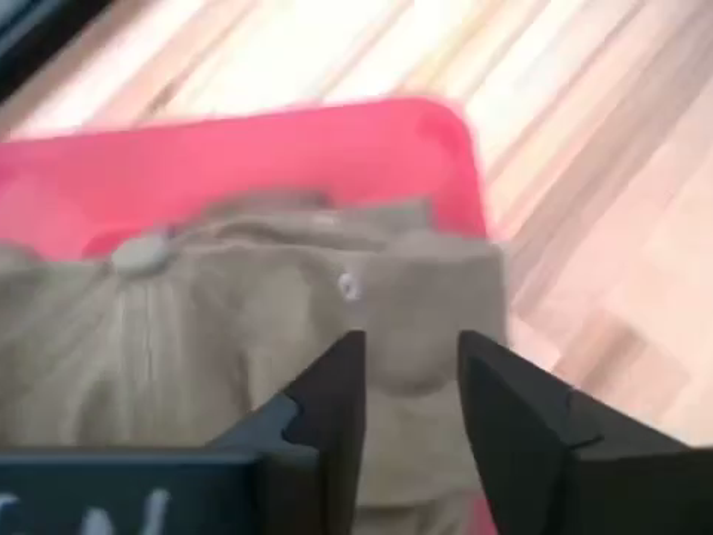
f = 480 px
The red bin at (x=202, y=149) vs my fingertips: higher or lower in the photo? higher
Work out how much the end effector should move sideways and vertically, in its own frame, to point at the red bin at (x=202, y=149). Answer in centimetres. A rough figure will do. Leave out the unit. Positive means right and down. [-9, -3]
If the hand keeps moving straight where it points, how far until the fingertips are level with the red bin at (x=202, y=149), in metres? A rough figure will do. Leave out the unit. 0.15
